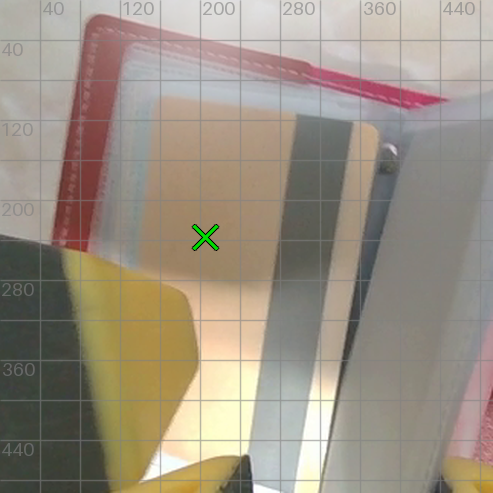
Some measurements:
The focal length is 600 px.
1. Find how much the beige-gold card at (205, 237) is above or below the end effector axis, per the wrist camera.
1.6 centimeters up
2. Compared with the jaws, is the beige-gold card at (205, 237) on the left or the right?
left
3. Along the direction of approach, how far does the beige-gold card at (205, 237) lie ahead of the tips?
about 5.8 centimeters
